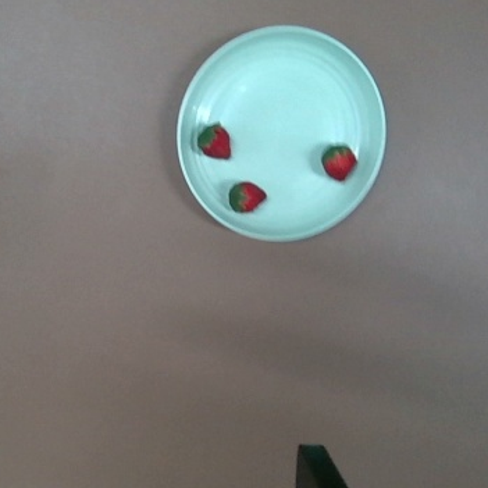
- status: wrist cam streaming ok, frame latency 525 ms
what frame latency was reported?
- The reported frame latency is 525 ms.
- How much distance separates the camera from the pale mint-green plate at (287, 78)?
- That's 52.2 centimetres.
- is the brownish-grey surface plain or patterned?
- It's plain, with no obvious pattern on it.
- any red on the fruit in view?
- Yes, the fruit is red with green tops.
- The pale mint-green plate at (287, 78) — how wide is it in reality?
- Close to 19.9 centimetres.
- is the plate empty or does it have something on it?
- It has strawberries on it.
